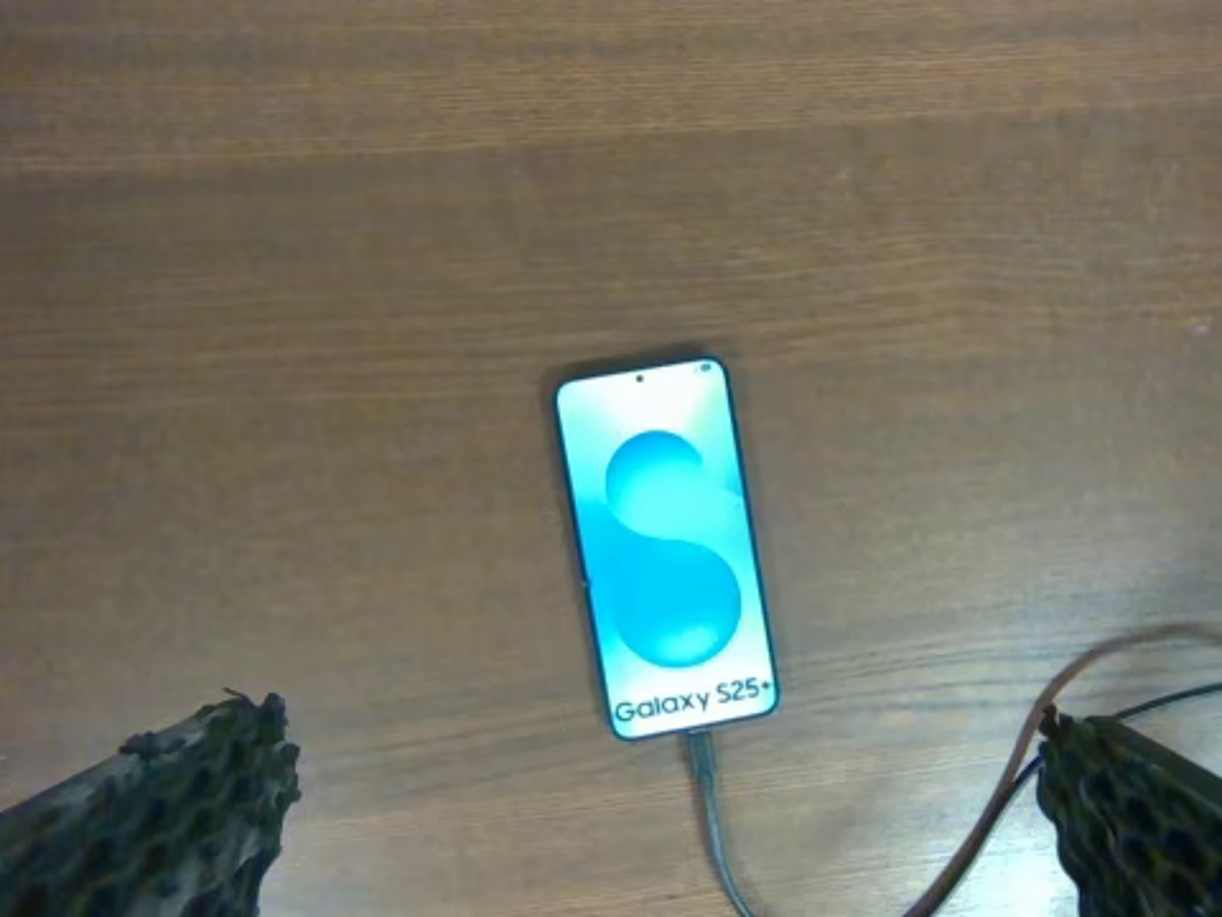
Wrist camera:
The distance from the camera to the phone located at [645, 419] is 35.2cm.
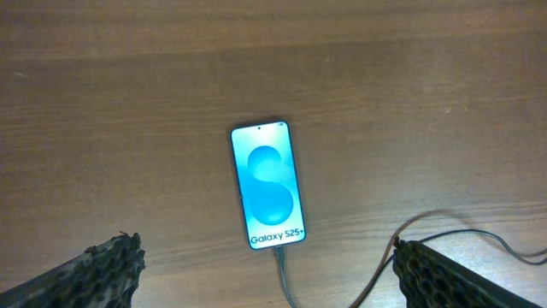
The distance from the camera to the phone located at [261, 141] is 35.3cm.
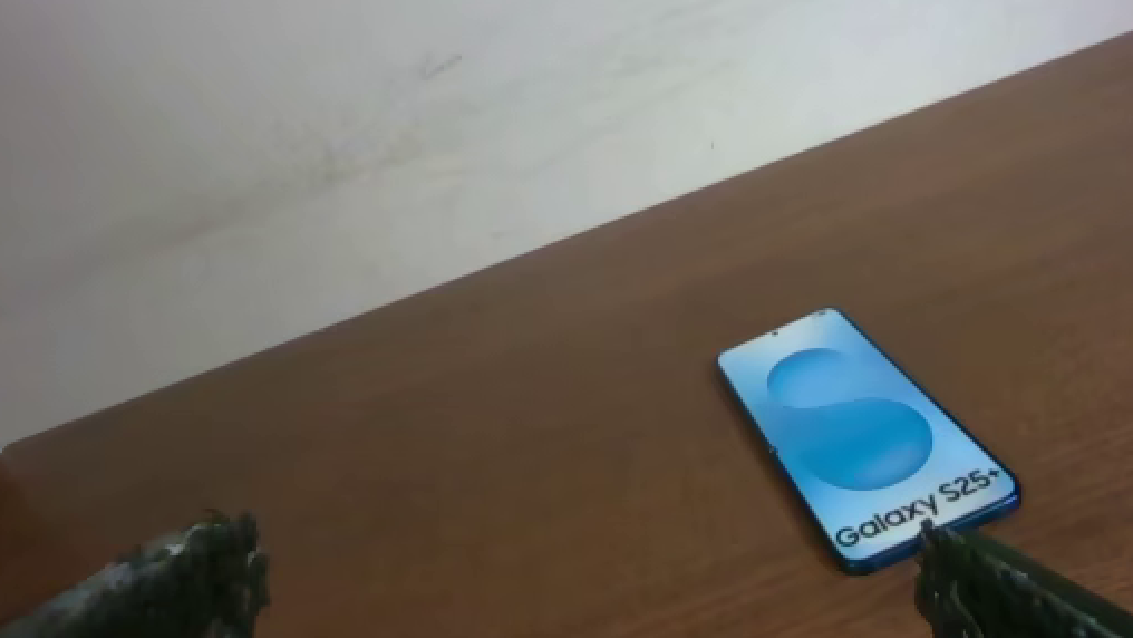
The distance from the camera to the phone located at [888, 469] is 30.0cm.
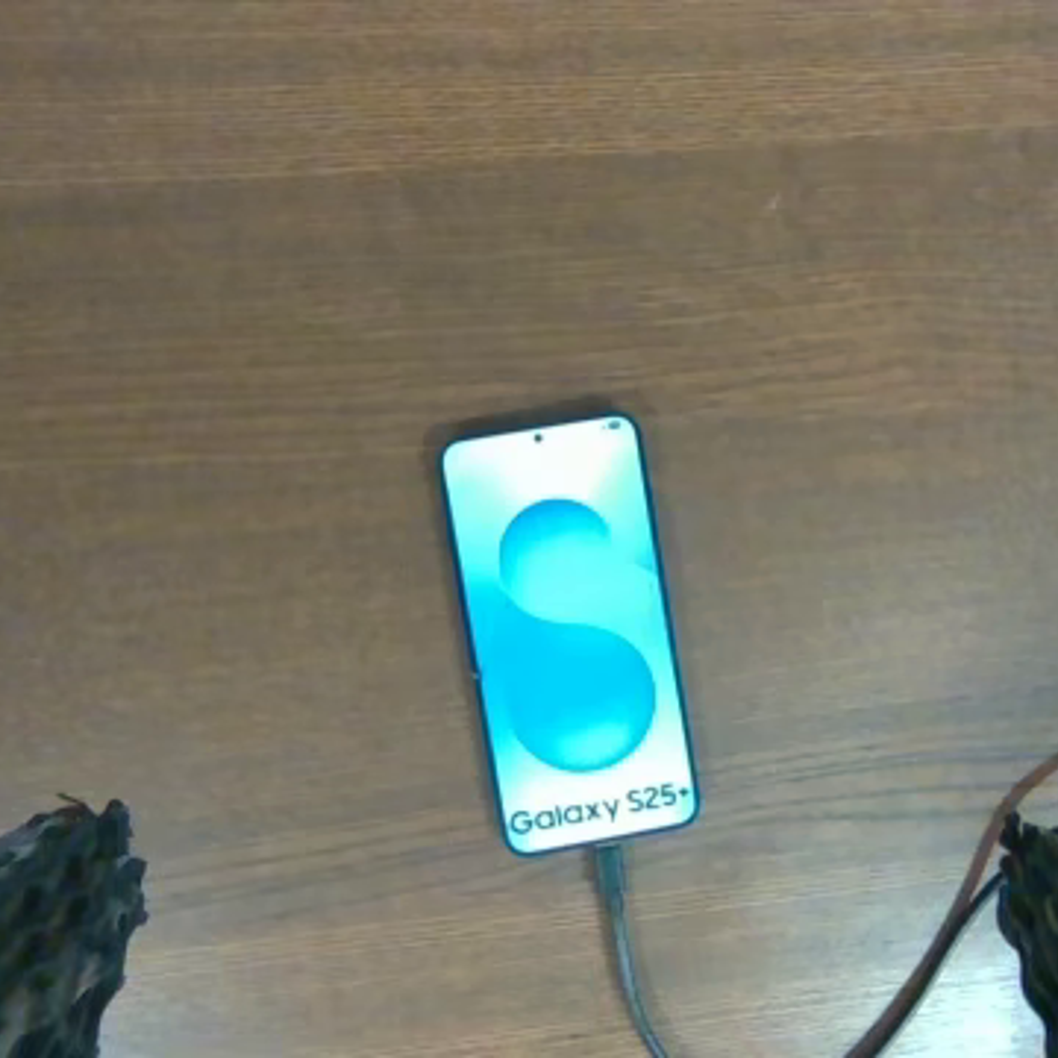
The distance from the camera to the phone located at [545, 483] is 35.3cm.
